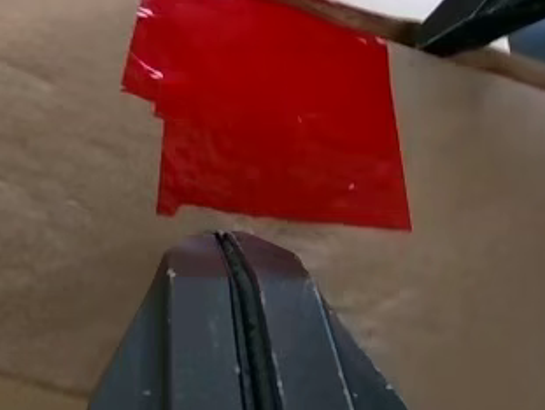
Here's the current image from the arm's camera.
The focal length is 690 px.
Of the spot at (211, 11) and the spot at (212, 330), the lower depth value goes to the spot at (212, 330).
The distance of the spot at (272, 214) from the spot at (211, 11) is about 45 millimeters.
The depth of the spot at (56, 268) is 94 millimeters.
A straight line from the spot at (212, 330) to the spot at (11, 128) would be 55 millimeters long.
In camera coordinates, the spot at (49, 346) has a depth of 87 millimeters.
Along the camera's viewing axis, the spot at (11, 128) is 103 millimeters out.
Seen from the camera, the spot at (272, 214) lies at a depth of 115 millimeters.
